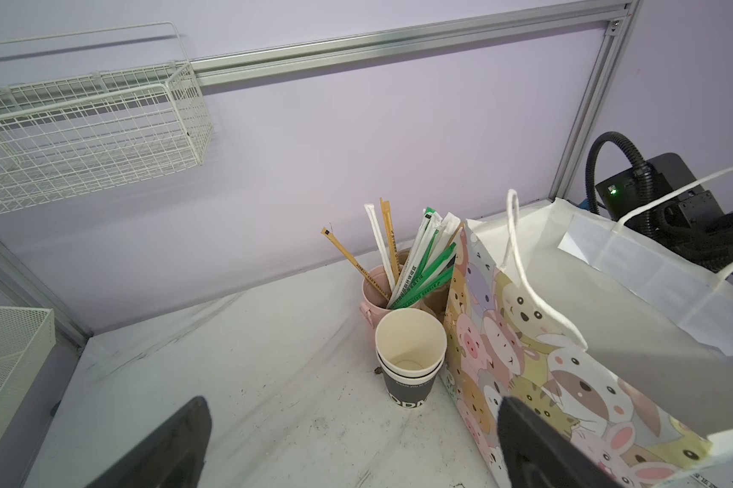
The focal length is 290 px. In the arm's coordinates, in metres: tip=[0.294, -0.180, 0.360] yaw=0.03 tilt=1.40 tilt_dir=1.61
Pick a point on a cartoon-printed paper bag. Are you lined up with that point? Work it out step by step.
Cartoon-printed paper bag: at (553, 375)
Spot straight below the gripper: below the image
Gap right in the image ≈ 0.139 m
Gap up in the image ≈ 0.072 m
Image right, in the arm's axes = (cos(yaw), sin(yaw)) = (cos(0.03), sin(0.03)) = (1.000, 0.030)
Image up, in the arm's axes = (-sin(yaw), cos(yaw)) = (-0.030, 1.000)
Move = gap right · image right + gap up · image up = 0.139 · (1.000, 0.030) + 0.072 · (-0.030, 1.000) = (0.137, 0.076) m
New position = tip + move = (0.294, -0.180) + (0.137, 0.076) = (0.431, -0.104) m
Distance to move = √(0.137² + 0.076²) = 0.157 m
Lined up (within 0.02 m)? 0.157 ≥ 0.02, so no
